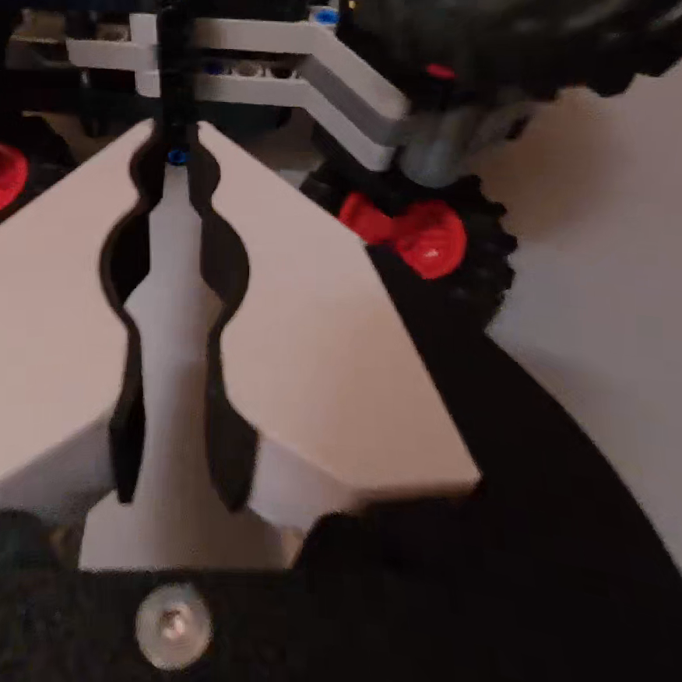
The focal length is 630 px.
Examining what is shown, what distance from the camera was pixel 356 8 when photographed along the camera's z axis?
0.319ft

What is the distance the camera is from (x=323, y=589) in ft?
0.197

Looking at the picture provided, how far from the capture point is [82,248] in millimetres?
89

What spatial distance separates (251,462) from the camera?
0.248ft

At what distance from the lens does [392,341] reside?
0.087m

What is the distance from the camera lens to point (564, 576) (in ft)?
0.231

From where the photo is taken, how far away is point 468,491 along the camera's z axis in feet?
0.245

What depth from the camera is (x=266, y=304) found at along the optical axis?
0.088 metres
